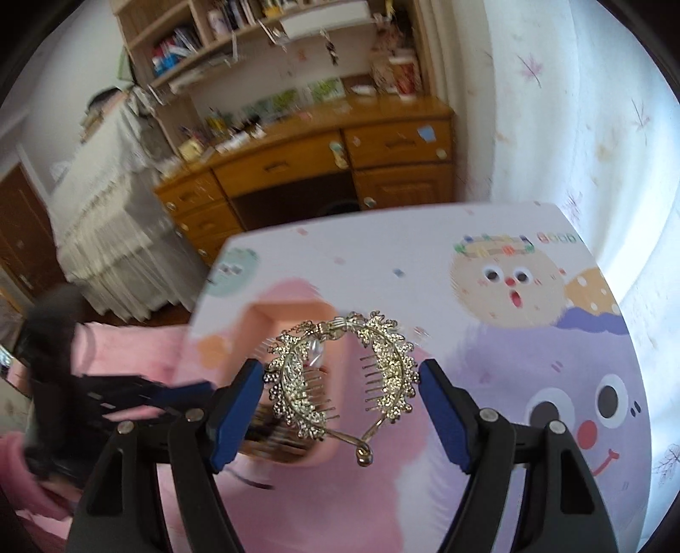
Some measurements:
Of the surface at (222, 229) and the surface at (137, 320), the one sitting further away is the surface at (137, 320).
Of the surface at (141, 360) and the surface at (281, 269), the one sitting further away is the surface at (141, 360).
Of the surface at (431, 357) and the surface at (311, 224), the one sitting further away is the surface at (311, 224).
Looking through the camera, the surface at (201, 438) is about 64 millimetres away.
